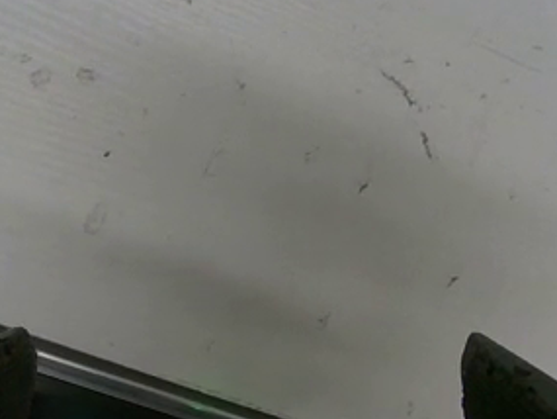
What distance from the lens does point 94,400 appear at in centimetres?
30.5

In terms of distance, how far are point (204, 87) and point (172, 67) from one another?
0.039 feet

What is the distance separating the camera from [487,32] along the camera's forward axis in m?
0.248

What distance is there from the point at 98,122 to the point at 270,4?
0.229 feet

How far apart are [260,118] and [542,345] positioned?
142mm

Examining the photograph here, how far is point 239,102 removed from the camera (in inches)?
10.16

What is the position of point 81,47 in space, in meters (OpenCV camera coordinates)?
(-0.064, -0.052, 0.251)

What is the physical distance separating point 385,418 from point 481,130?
12.6 centimetres

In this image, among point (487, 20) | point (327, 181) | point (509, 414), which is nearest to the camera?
point (509, 414)

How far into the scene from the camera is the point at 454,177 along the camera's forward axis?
0.268 m

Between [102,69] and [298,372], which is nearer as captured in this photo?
[102,69]

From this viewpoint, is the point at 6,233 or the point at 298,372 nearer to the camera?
the point at 6,233

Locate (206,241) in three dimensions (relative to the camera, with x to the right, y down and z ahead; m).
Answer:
(-0.026, 0.012, 0.279)

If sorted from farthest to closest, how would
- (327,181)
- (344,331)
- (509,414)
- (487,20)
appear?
(344,331) → (327,181) → (487,20) → (509,414)

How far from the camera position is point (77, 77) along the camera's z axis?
25.5 centimetres

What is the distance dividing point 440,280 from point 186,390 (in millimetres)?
111

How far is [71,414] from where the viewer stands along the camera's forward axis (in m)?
0.308

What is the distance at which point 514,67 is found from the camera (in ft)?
0.828

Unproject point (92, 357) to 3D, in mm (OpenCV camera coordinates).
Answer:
(-74, 59, 303)

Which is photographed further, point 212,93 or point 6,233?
point 6,233

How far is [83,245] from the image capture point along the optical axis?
0.280m

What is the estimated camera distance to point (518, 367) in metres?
0.121

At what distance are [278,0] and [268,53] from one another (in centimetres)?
1.7
